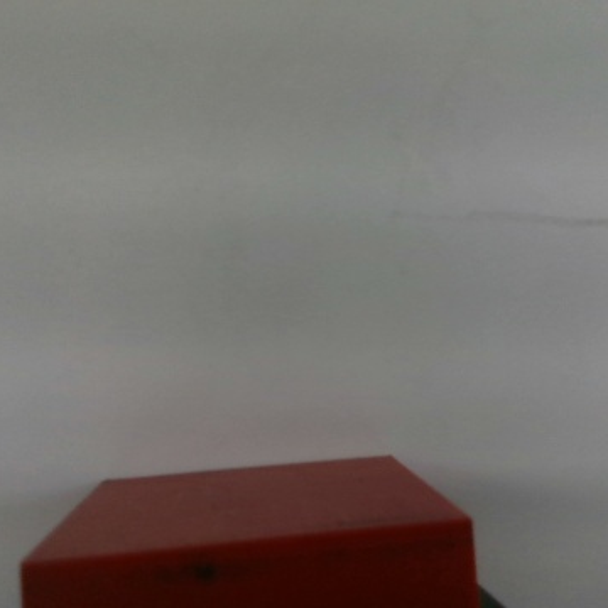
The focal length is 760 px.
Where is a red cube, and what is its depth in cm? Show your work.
Position in the image: (313, 534)
Opposite edges: (53, 532), (472, 532)
Apparent size = 472 - 53 = 419 px
Actual size ≈ 5.2 cm
Depth = focal length × actual size / apparent size = 760 × 5.2 / 419 = 9.4 cm
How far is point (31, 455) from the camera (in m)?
0.125
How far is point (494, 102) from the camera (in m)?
0.119
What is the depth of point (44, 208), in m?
0.121
